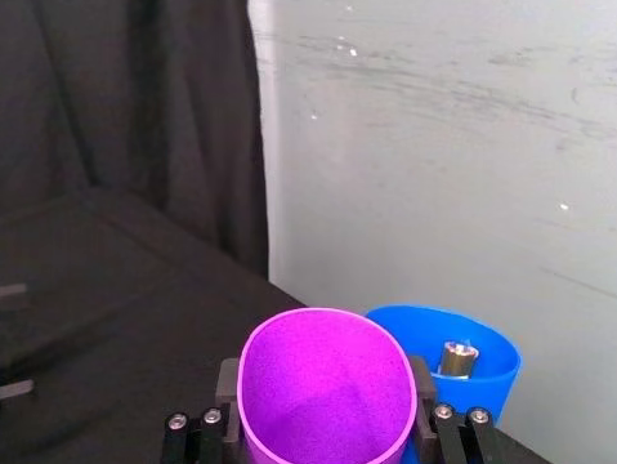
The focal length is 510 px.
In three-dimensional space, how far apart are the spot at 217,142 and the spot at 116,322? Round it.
0.44 m
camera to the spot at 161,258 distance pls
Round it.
0.60 m
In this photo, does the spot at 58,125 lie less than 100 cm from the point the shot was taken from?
Yes
